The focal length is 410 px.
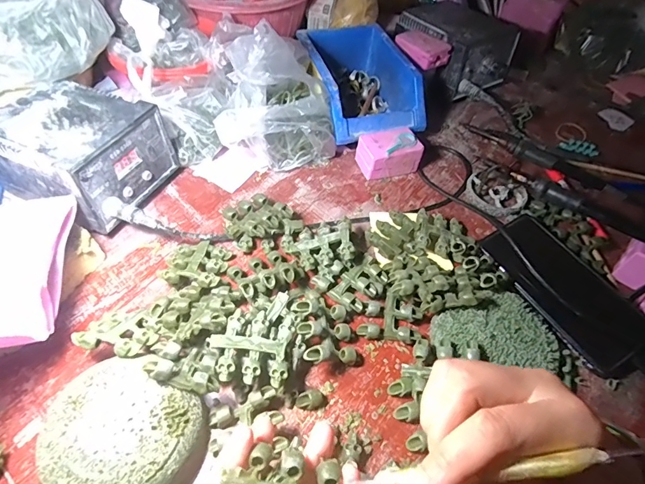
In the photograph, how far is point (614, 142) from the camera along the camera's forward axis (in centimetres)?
58.9

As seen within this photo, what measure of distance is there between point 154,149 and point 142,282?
141mm

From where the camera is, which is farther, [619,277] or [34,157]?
[619,277]

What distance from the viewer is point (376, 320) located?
0.380 meters

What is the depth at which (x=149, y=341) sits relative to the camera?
0.326 m

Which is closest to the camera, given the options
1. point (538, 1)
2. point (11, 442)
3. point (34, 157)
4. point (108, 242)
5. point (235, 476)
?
point (235, 476)

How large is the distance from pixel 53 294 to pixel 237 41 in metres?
0.290

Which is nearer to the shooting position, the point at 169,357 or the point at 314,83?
the point at 169,357

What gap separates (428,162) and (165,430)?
415mm

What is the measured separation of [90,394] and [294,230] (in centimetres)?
22.4

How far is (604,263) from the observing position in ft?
1.417

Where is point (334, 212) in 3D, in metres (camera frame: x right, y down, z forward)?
(0.014, -0.033, 0.458)

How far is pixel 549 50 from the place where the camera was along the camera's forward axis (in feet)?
2.295

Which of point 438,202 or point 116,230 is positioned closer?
point 116,230

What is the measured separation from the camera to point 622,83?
67.3 cm

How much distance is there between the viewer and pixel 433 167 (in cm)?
51.6

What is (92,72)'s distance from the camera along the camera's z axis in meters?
0.548

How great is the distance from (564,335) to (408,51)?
0.397 m

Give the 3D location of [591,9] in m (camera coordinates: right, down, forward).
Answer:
(0.458, -0.396, 0.694)

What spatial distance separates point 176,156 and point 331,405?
0.311 metres

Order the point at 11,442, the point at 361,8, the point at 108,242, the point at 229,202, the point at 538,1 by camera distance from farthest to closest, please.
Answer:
the point at 538,1
the point at 361,8
the point at 229,202
the point at 108,242
the point at 11,442

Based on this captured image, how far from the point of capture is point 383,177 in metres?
0.495

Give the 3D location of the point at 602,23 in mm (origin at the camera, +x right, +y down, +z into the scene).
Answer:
(455, -356, 663)
